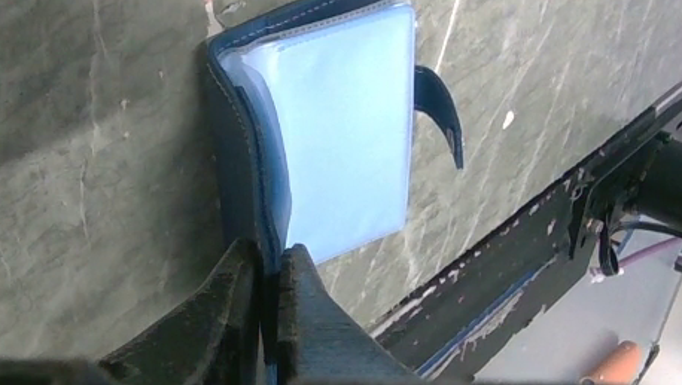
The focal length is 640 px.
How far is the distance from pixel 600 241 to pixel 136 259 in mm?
391

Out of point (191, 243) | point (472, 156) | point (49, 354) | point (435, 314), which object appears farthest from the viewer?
point (435, 314)

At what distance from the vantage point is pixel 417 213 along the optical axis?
0.310 metres

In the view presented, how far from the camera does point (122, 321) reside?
0.203 metres

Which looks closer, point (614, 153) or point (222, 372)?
point (222, 372)

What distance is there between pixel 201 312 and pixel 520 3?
252mm

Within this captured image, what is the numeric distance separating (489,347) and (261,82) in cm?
31.5

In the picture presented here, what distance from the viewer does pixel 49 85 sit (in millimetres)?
154

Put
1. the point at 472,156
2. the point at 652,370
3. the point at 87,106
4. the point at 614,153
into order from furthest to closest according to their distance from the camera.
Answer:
the point at 652,370, the point at 614,153, the point at 472,156, the point at 87,106

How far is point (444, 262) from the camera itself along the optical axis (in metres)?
0.352

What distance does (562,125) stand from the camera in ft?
1.286

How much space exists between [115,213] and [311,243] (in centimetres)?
7.0

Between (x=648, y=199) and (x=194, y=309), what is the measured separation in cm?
47.3

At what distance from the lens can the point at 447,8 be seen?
0.855 ft

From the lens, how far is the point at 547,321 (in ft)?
1.709

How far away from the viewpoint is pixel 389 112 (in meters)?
0.213

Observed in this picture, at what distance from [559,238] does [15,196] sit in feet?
1.266

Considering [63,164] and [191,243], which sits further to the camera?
[191,243]

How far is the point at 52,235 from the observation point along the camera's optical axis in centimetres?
17.2

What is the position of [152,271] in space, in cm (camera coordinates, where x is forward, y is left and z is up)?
(20.4, 6.1, -2.5)

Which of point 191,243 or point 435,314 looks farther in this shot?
point 435,314

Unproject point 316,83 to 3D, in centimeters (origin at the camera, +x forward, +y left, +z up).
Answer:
(19.3, 0.8, 3.3)

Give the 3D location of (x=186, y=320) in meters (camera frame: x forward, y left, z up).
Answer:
(0.094, 0.023, -0.019)
